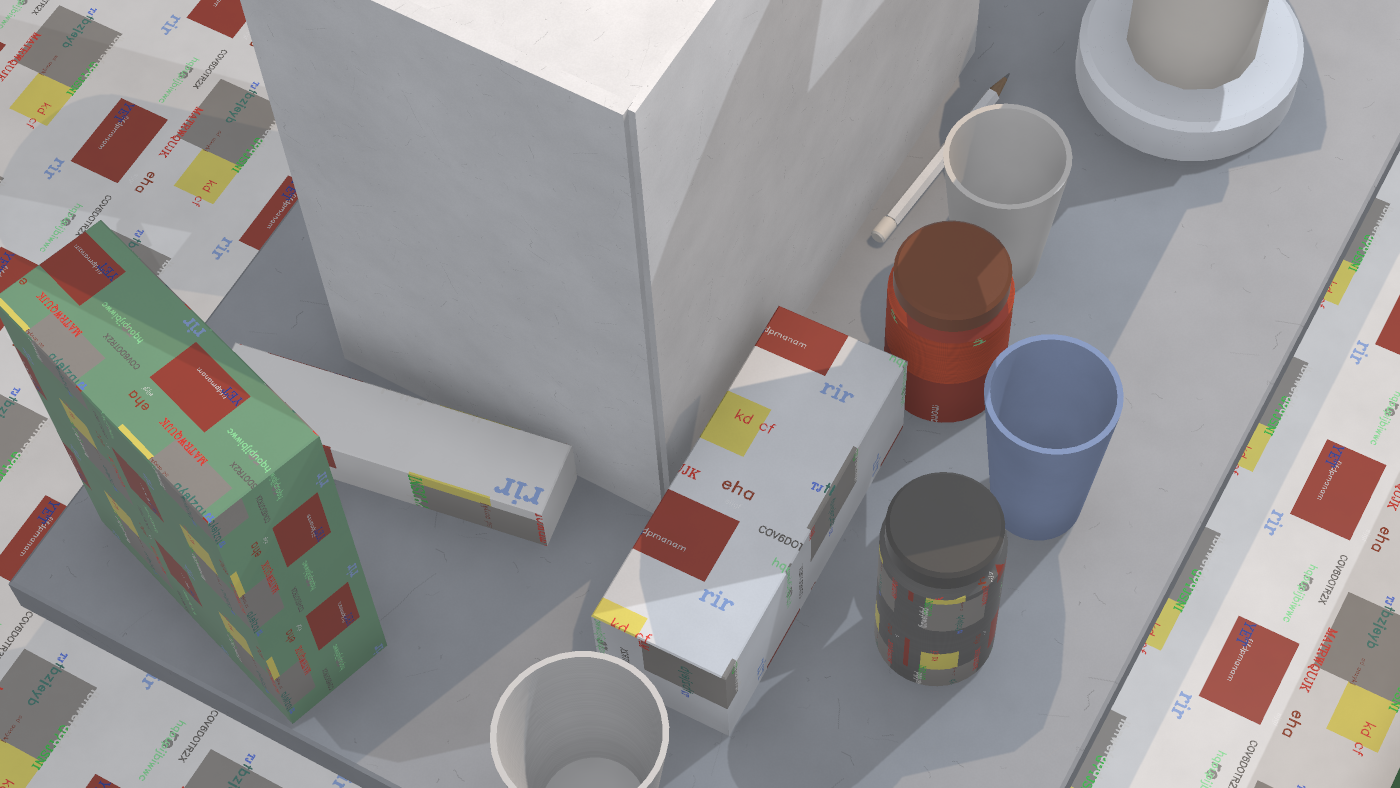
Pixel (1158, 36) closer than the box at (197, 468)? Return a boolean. false
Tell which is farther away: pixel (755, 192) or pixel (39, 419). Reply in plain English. Pixel (39, 419) is more distant.
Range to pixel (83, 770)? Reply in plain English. Somewhere near 2.09 metres.
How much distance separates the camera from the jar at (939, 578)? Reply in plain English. Approximately 1.21 metres.
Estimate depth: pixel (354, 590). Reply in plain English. 1.27 metres or so.
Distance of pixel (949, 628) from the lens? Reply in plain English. Its depth is about 1.25 metres.
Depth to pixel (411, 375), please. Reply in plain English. Around 1.39 metres.
